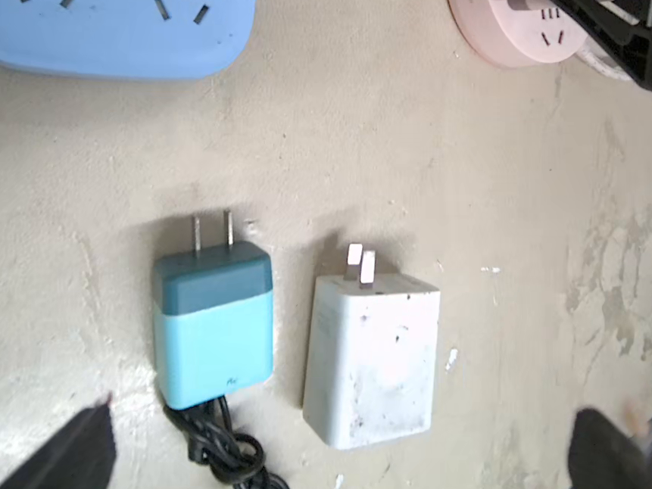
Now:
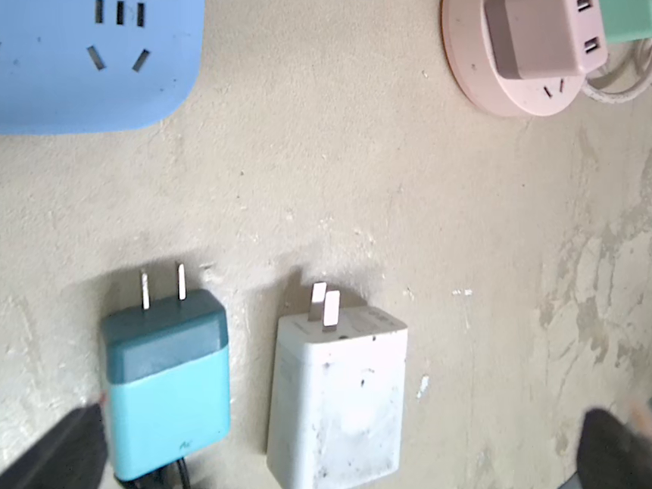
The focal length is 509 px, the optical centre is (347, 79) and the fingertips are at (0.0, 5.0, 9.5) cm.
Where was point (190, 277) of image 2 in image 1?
[236, 228]
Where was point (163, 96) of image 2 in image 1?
[220, 48]
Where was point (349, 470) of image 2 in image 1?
[384, 422]
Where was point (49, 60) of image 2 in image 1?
[122, 7]
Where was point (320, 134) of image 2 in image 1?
[357, 104]
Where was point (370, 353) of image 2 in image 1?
[405, 310]
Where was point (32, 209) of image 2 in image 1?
[96, 153]
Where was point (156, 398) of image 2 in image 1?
[205, 333]
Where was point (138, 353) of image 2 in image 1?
[191, 288]
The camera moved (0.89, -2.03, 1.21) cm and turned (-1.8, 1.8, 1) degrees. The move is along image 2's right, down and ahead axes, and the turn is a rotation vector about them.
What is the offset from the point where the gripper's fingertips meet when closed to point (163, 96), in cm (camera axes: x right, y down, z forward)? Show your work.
In image 1: (220, 48)
Lens distortion: small
Corrected for the turn = (220, 48) rotated by (1.8, -1.8, -1) degrees = (202, 34)
Disparity in y = 34 - 96 = -62 px
Pixels from centre = 34 - 79 = -45 px
Depth = (focal length · move down - pixels from centre · move ahead) / disparity = (509 · (-2.03) - (-45) · 1.21) / (-62) = (-1033.27 - (-54.45)) / (-62) = -978.82 / (-62) = 15.8 cm
Right of the camera = (x - centre x) · depth / focal length = (163 - 347) · 15.8 / 509 = -5.7 cm
Down from the camera = (y - centre y) · depth / focal length = (96 - 79) · 15.8 / 509 = 0.5 cm
From the fingertips = (right, down, depth) - fingertips = (-5.7, 0.5, 15.8) - (0.0, 5.0, 9.5) = (-5.7, -4.5, 6.3) cm
If I closed now, would that point be between the fingertips? no
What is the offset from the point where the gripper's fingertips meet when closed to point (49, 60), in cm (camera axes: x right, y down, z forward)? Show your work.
In image 1: (122, 7)
Lens distortion: small
Corrected for the turn = (122, 7) rotated by (1.8, -1.8, -1) degrees = (100, -6)
Disparity in y = -6 - 60 = -66 px
Pixels from centre = -6 - 79 = -85 px
Depth = (focal length · move down - pixels from centre · move ahead) / disparity = (509 · (-2.03) - (-85) · 1.21) / (-66) = (-1033.27 - (-102.85)) / (-66) = -930.42 / (-66) = 14.1 cm
Right of the camera = (x - centre x) · depth / focal length = (49 - 347) · 14.1 / 509 = -8.3 cm
Down from the camera = (y - centre y) · depth / focal length = (60 - 79) · 14.1 / 509 = -0.5 cm
From the fingertips = (right, down, depth) - fingertips = (-8.3, -0.5, 14.1) - (0.0, 5.0, 9.5) = (-8.3, -5.5, 4.6) cm
If I closed now, would that point be between the fingertips? no
